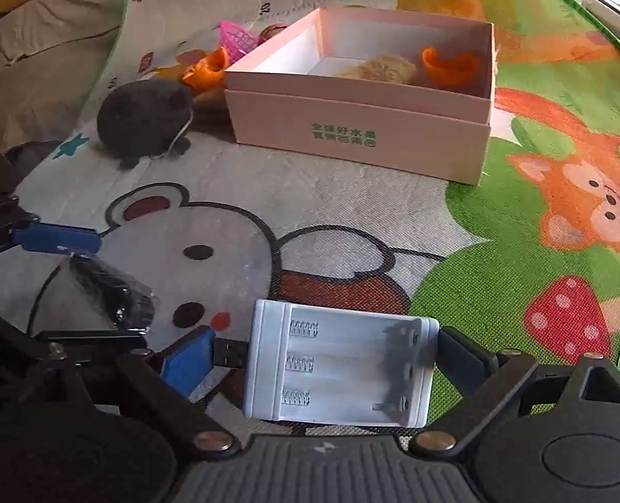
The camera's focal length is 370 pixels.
How much distance separates the camera from the play mat at column 319, row 213? Answer in cm. A rough figure will do. Just the number.
25
Is the distance from the camera to the pale blue battery holder at column 339, row 364 greater than the distance to the open pink box at column 360, row 126?
No
Distance of the surface at column 9, row 345 from the lens? Answer in cm. A rough figure will do. Just the number.
11
Is the surface at column 459, row 275 out past 9 cm from the camera?
Yes
Depth ordering question: the surface at column 125, row 279 in front of the surface at column 229, row 223 relative to the camera?
Yes
